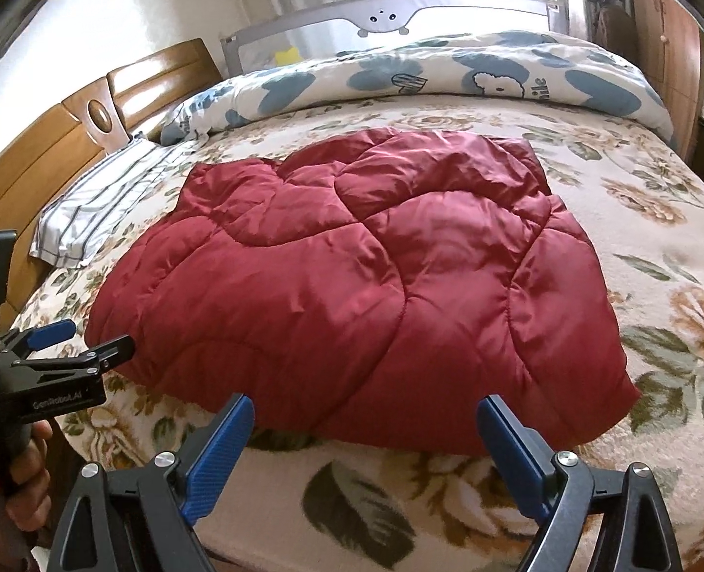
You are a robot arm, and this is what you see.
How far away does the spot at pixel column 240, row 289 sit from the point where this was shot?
Roughly 17.7 centimetres.

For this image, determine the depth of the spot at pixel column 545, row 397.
Estimated at 12.6 centimetres.

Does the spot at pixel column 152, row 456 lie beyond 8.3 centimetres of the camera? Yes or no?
Yes.

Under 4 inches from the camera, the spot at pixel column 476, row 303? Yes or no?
No.

